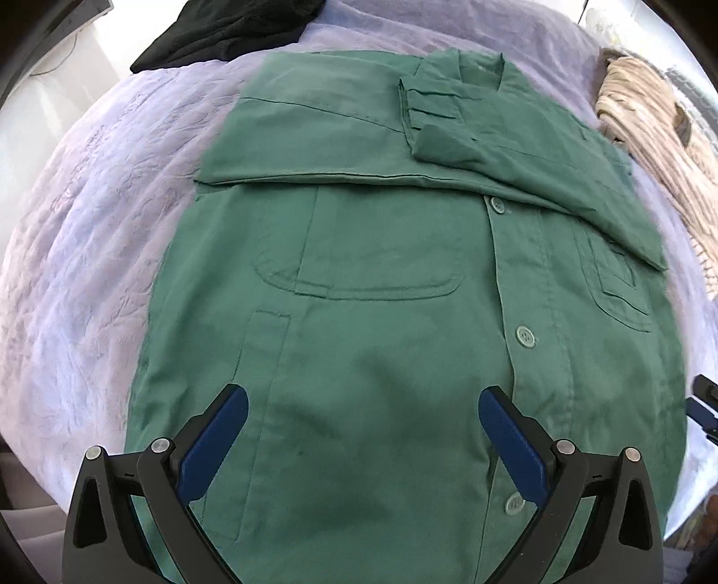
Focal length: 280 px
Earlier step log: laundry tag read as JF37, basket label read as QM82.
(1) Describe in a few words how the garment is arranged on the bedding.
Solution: Laid out, top part folded over
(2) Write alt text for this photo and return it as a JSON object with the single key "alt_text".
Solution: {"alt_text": "A green button-up garment lies partly folded on a pale lavender quilted cover, with black and blue gripper fingers in the foreground."}
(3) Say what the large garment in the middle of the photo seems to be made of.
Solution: It seems to be made of woven cloth, possibly cotton or a cotton blend.
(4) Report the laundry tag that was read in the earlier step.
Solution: The laundry tag was read as JF37.
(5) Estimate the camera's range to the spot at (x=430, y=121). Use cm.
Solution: About 20.6 cm
